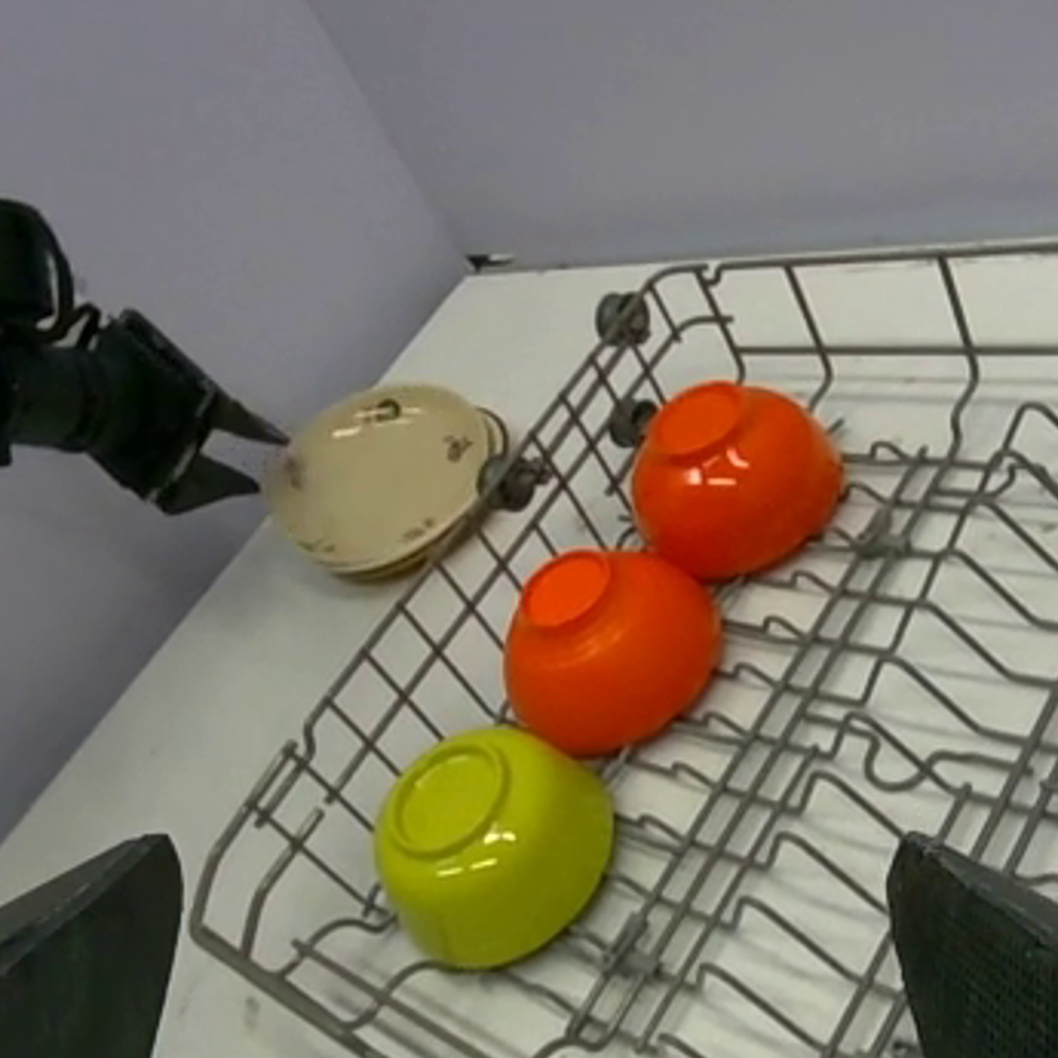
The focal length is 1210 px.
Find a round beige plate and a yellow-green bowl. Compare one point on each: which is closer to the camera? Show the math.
Round beige plate: at (378, 476), depth ≈ 81.9 cm
Yellow-green bowl: at (495, 829), depth ≈ 50.9 cm
Comparison: 50.9 < 81.9
Answer: yellow-green bowl
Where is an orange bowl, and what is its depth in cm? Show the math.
Location: (617, 639)
Edges: (516, 616), (701, 690)
Size in pixels = sqrt((701 - 516)^2 + (690 - 616)^2) = 199 px
Physical size ≈ 9.3 cm
Depth = focal length * physical size / size in pixels = 1210 * 9.3 / 199 = 56.5 cm
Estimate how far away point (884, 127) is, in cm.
70.1
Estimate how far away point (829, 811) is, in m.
0.500
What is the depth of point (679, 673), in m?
0.557
